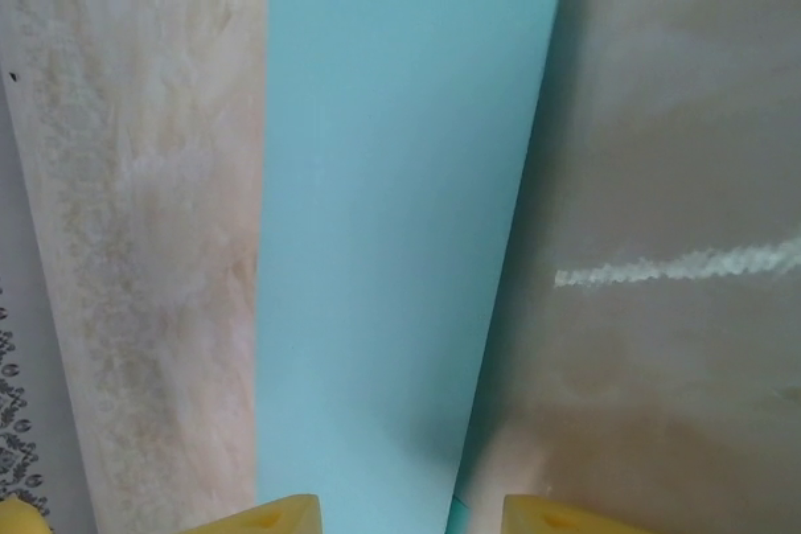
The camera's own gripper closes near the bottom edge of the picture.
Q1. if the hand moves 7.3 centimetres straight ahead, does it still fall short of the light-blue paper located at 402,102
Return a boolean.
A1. False

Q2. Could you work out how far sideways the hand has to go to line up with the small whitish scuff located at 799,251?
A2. Right: 46 millimetres

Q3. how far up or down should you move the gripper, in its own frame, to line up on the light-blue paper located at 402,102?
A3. Up: 67 millimetres

